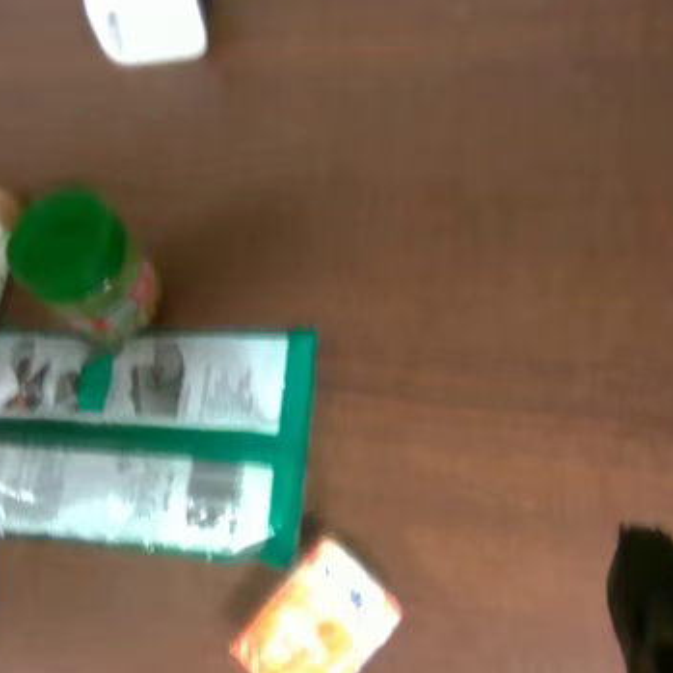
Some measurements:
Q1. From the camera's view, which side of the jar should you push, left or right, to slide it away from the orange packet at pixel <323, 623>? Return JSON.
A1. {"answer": "right"}

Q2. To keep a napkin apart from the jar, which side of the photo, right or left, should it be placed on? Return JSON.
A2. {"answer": "right"}

